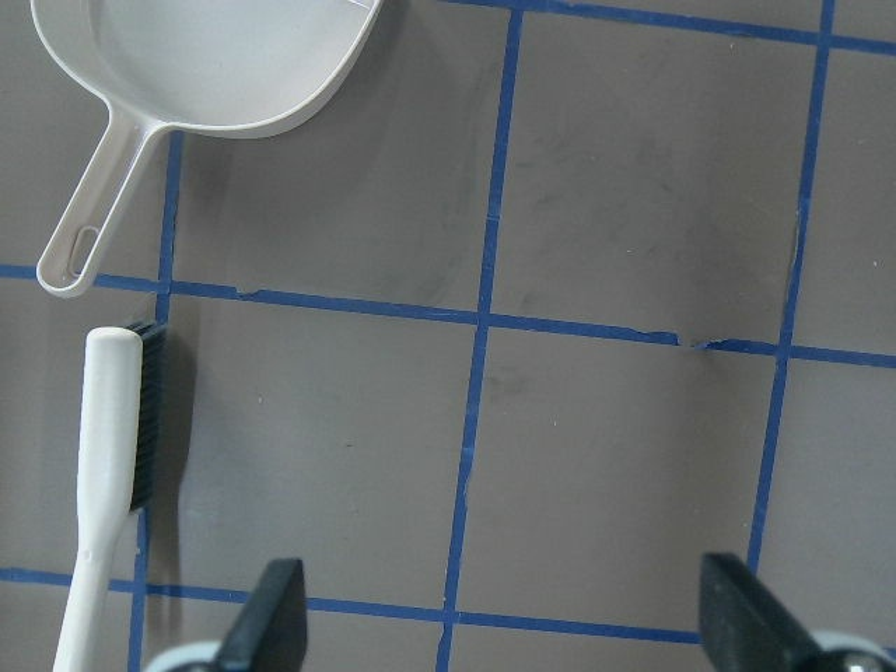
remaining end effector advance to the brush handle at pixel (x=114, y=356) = 28 centimetres
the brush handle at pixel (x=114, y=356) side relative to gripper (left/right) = left
